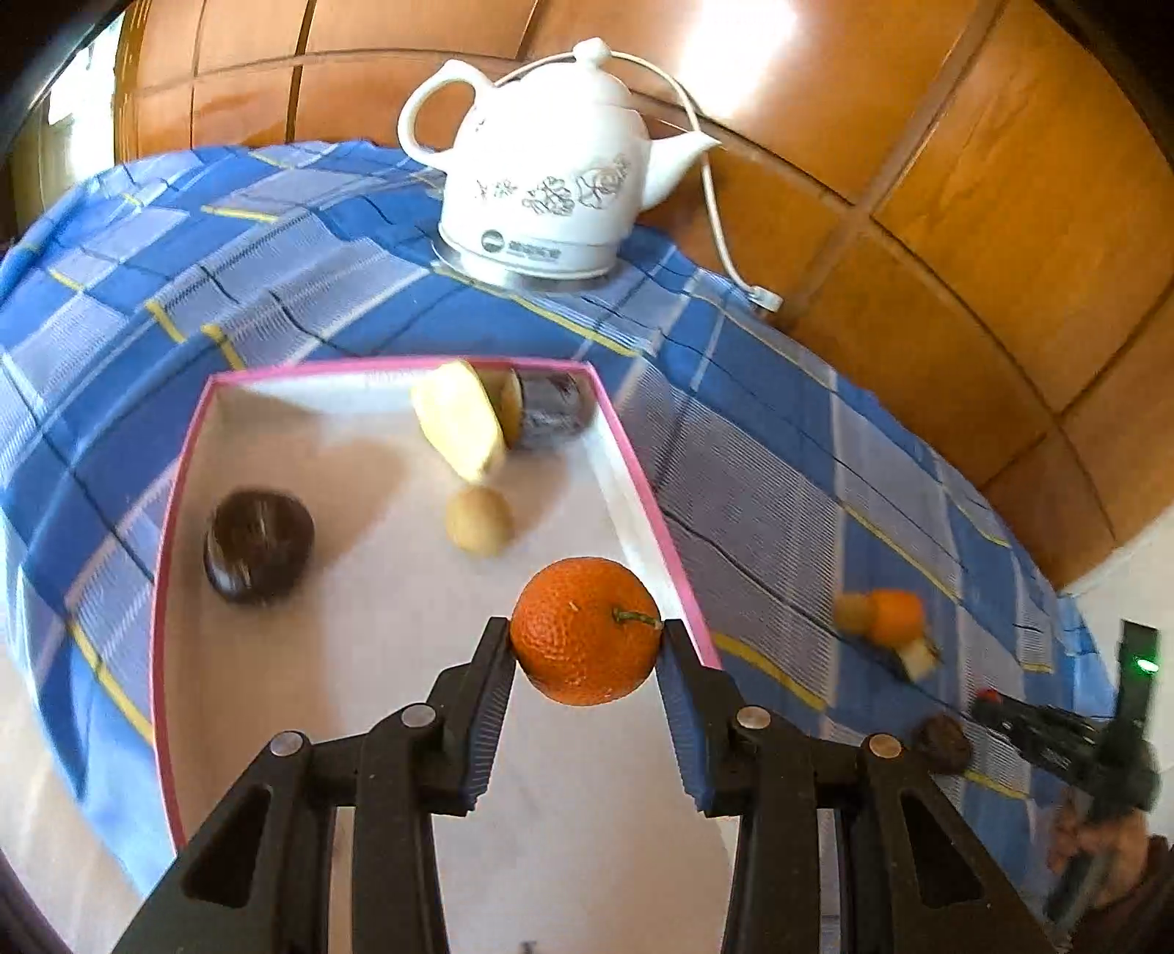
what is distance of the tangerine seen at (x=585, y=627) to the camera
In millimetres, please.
102 millimetres

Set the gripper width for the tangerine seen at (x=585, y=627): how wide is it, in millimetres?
37 millimetres

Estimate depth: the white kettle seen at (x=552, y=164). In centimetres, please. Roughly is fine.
22 centimetres

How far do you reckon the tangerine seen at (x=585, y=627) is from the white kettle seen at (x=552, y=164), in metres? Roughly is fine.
0.27 metres

